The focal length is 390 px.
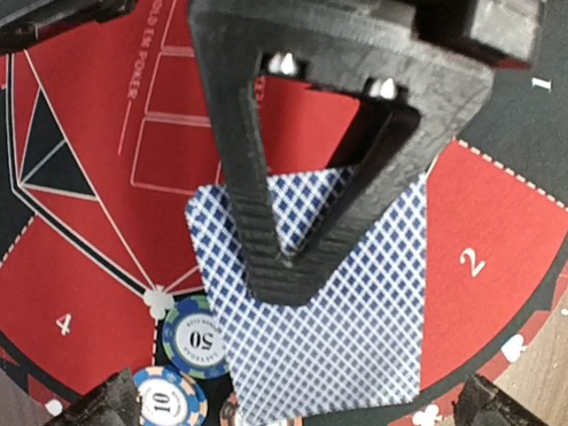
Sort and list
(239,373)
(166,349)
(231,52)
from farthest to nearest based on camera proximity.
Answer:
(166,349) > (239,373) > (231,52)

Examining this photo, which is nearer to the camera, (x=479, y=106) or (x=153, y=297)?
(x=479, y=106)

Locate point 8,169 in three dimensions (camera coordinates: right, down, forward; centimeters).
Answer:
(-16.6, -2.5, 19.2)

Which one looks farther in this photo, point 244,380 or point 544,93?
point 544,93

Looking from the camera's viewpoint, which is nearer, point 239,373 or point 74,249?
point 239,373

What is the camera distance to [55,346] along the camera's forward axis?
187 mm

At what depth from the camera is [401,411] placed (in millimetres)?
177

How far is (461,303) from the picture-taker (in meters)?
0.177

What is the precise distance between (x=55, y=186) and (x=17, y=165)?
3.4 cm

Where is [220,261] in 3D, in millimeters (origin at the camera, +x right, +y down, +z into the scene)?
(-17, 13, 106)

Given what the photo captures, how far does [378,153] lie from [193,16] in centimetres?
5.3

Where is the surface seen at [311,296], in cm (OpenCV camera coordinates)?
(0.8, 2.4, 10.8)

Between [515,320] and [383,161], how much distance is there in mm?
149

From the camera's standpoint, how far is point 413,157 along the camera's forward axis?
0.086m

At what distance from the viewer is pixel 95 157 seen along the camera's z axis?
0.619 ft

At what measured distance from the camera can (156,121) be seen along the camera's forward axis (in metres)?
0.187

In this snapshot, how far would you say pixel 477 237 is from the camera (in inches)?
6.99

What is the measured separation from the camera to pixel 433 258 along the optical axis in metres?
0.178

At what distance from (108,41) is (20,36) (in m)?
0.115

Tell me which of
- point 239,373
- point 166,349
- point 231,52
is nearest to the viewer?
point 231,52

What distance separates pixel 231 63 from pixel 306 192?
0.136ft

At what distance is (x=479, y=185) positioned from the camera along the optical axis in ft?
0.585

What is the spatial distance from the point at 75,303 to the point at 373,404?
0.524ft
